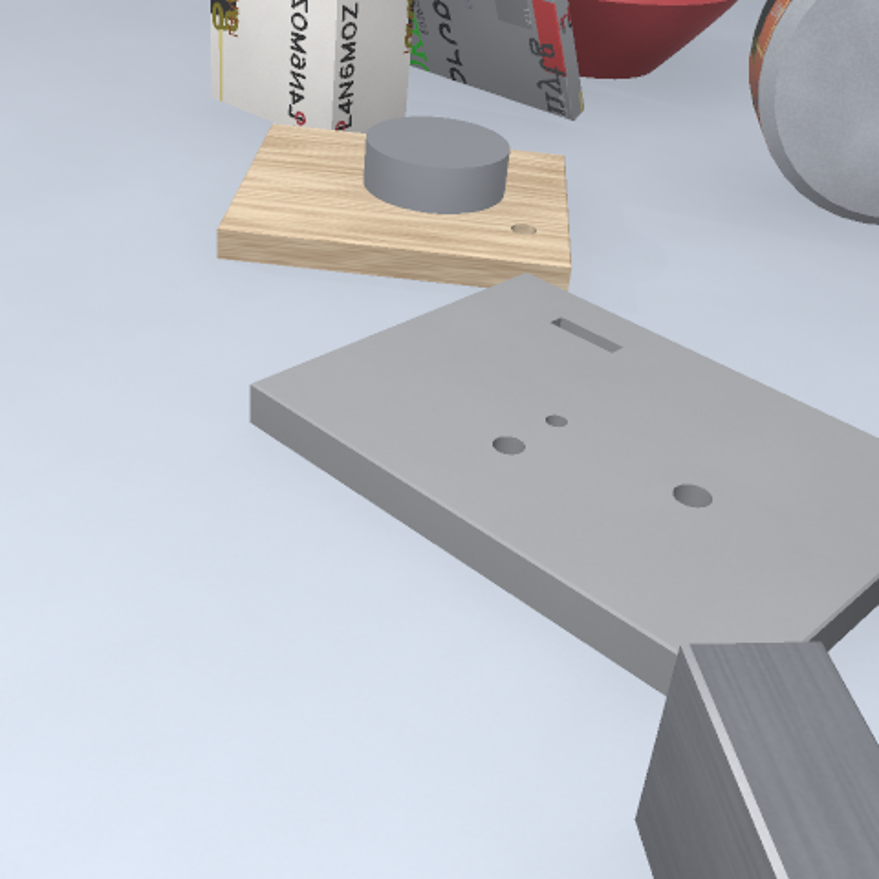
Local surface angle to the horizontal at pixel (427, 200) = 90 deg
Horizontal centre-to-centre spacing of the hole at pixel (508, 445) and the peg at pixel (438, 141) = 5.1 inches
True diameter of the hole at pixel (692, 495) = 0.3 inches
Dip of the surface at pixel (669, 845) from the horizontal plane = 90 deg
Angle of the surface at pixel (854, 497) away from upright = 90 deg
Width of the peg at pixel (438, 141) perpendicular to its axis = 1.5 inches
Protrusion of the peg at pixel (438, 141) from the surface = 0.5 inches
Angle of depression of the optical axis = 33 deg
